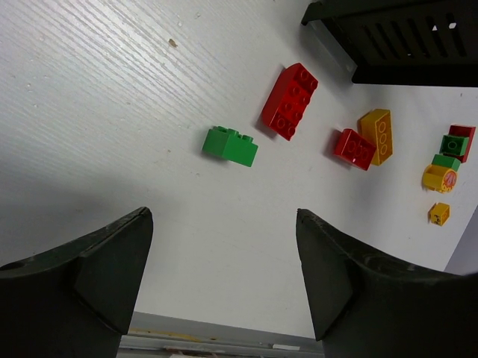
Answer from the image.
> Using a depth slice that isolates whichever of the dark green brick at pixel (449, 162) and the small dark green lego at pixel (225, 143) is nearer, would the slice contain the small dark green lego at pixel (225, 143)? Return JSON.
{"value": "yes"}
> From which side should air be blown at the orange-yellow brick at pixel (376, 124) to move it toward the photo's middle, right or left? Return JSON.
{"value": "right"}
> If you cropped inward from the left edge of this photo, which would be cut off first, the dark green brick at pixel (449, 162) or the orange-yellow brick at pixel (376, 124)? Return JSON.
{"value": "the orange-yellow brick"}
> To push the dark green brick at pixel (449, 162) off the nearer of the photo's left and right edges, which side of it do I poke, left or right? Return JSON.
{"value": "left"}
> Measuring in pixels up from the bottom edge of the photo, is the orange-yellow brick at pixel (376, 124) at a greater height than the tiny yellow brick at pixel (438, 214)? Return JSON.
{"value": "yes"}
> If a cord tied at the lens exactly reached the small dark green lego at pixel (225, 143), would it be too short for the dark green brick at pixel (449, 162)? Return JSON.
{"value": "yes"}
